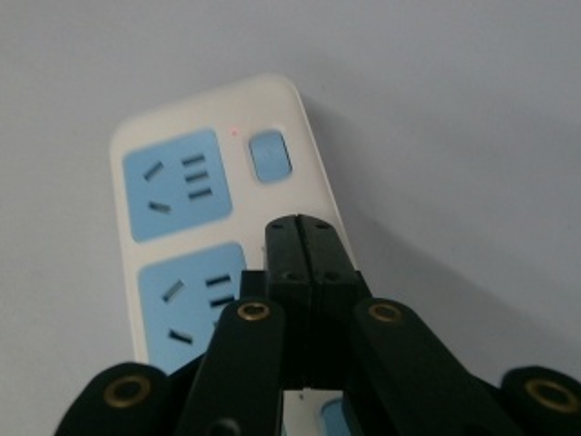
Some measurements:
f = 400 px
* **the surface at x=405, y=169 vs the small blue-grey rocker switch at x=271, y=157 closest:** small blue-grey rocker switch at x=271, y=157
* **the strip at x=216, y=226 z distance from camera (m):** 0.122
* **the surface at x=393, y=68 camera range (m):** 0.166
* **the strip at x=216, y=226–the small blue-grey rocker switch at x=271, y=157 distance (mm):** 28
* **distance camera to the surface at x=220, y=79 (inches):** 6.7
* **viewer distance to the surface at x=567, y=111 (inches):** 6.1
